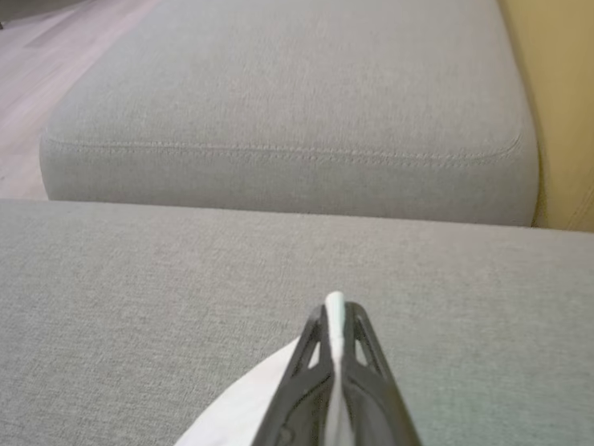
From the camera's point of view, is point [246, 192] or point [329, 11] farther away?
Point [329, 11]
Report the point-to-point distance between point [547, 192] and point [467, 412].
299 millimetres
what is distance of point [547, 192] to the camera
384 millimetres
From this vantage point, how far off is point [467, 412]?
172 millimetres
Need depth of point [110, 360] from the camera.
209 millimetres
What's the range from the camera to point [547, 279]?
223 millimetres
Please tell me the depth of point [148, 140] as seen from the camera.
436 millimetres
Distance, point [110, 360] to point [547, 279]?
248 millimetres
